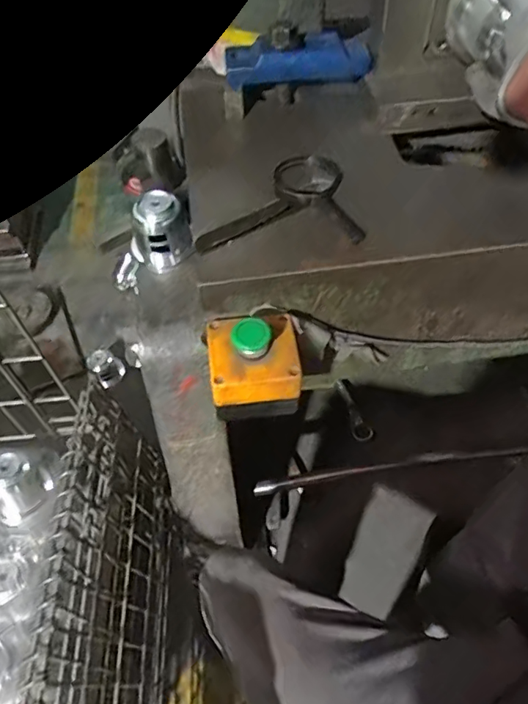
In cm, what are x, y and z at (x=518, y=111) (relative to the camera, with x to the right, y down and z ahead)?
(19.9, -18.9, 40.1)

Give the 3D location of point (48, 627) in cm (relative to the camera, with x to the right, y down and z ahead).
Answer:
(-23.0, 29.3, 54.3)

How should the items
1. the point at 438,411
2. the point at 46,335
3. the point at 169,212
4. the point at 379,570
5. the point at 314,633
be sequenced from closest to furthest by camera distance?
the point at 314,633
the point at 169,212
the point at 379,570
the point at 438,411
the point at 46,335

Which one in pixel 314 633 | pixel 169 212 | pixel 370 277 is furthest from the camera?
pixel 169 212

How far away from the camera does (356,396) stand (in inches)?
46.02

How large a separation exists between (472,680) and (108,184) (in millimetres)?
1670

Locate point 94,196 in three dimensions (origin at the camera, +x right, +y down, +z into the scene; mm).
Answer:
(-553, -506, 1665)

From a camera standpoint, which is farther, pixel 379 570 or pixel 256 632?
pixel 379 570

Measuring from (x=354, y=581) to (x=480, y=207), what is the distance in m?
0.818

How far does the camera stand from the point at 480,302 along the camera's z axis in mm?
528

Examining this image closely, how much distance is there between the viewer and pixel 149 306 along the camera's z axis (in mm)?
645

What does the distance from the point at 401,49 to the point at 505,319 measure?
313 mm

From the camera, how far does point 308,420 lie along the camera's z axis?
123.0 cm

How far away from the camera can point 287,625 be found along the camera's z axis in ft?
1.676

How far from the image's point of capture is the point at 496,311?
0.544 m

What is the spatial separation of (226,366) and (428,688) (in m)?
0.343

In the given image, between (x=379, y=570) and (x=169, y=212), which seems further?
(x=379, y=570)

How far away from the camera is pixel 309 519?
3.543 ft

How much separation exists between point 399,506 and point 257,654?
64.5 cm

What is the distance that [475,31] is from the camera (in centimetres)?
45.9

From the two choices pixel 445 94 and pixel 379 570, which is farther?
pixel 379 570

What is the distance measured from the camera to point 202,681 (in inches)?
36.38

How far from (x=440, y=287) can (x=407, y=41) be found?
0.893ft
